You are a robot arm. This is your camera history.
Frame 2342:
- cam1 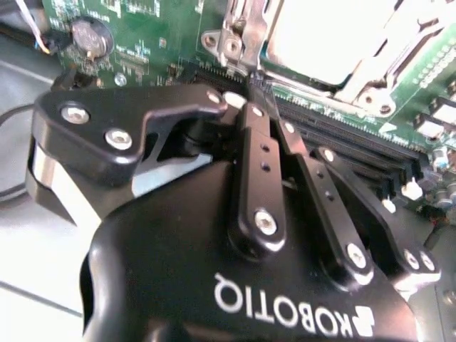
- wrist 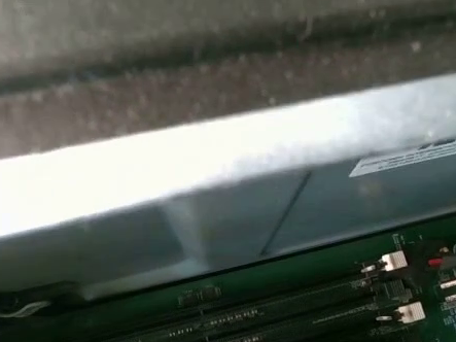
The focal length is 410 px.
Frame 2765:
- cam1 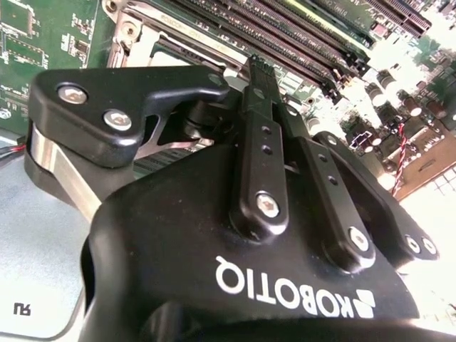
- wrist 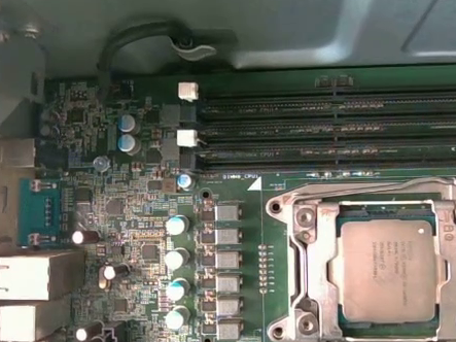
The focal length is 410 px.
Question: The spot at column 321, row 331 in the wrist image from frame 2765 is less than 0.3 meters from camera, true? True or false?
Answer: True.

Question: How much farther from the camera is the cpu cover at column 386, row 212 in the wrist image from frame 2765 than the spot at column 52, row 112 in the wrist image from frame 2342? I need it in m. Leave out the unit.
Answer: 0.141

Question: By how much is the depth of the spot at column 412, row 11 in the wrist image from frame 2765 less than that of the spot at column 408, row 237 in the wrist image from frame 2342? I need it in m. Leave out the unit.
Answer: 0.036

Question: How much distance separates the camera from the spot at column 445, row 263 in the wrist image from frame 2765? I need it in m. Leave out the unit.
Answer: 0.163

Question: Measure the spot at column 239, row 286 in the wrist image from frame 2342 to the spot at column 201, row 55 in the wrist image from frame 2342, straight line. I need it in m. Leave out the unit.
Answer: 0.147

